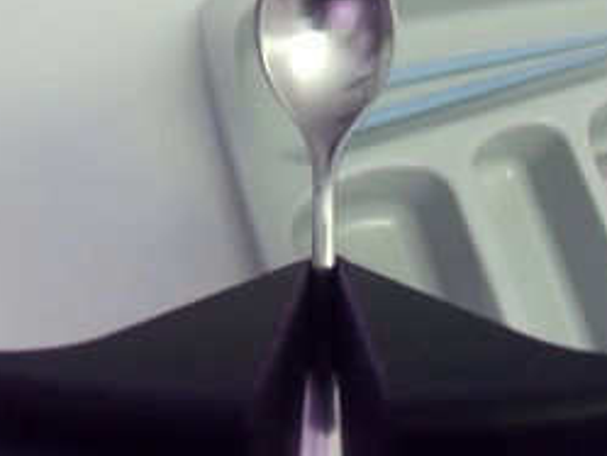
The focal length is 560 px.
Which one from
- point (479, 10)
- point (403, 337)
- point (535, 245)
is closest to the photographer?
point (403, 337)

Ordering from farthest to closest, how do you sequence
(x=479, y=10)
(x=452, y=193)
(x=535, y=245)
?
(x=479, y=10) > (x=535, y=245) > (x=452, y=193)

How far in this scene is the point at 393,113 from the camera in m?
0.232

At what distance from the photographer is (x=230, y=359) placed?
0.058m

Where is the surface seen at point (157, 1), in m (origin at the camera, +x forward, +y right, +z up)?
(0.240, -0.071, 0.105)

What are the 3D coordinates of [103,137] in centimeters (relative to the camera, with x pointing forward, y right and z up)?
(22.0, -8.4, 3.5)

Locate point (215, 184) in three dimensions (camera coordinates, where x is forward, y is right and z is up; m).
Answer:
(0.219, -0.035, 0.017)

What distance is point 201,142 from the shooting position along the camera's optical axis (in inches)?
8.80

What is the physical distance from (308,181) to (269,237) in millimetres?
23

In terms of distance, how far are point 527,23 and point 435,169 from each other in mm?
131

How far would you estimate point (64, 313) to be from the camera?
7.86 inches

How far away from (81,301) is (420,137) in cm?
14.1

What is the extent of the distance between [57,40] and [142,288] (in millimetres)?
123

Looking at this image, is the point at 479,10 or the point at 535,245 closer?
the point at 535,245

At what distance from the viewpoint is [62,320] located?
0.652ft

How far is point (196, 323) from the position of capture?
6.9 cm

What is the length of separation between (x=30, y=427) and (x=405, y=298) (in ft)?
0.178

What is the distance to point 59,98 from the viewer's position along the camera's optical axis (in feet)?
0.730

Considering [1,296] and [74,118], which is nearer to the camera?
[1,296]

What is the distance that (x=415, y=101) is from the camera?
0.235 meters

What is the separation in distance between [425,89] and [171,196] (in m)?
0.120

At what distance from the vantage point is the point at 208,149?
223 mm

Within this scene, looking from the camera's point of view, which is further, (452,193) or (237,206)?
(237,206)
